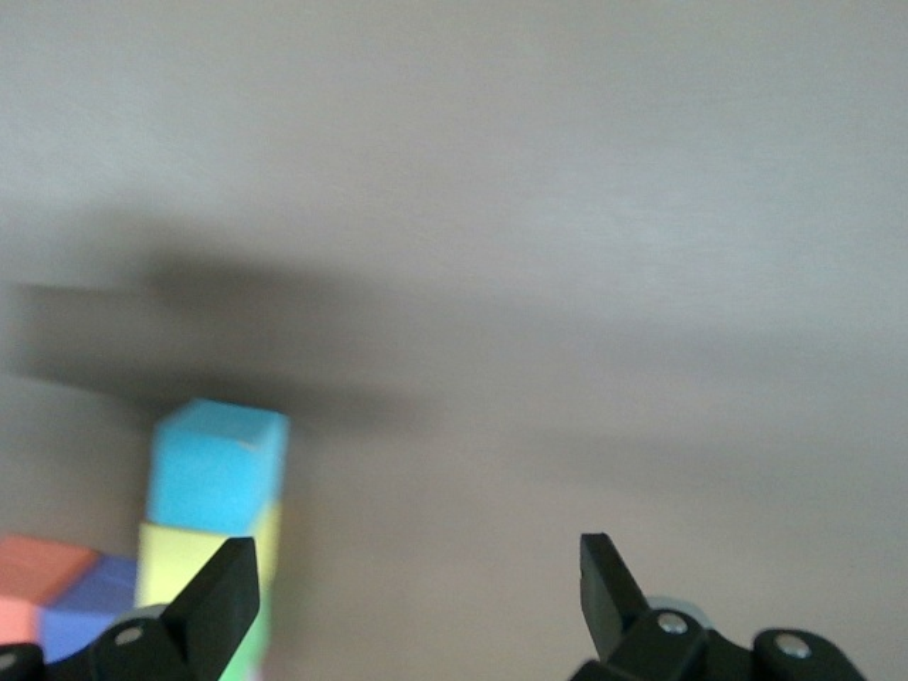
How far from the camera would you say the orange block seen at [39, 568] is?
[A] 23 cm
[B] 94 cm
[C] 59 cm
[D] 37 cm

[D] 37 cm

Would you mind estimating how wide the light blue block seen at [216, 450] is?
[A] 9 cm
[B] 16 cm

[A] 9 cm

What's the z-distance of the light blue block seen at [216, 450] from the camera?
[A] 21 cm
[B] 13 cm
[C] 32 cm
[D] 9 cm

[C] 32 cm

How far does the light blue block seen at [216, 450] sit from the yellow block seen at [175, 554]?
[A] 3 cm
[B] 12 cm
[C] 7 cm
[D] 4 cm

[C] 7 cm

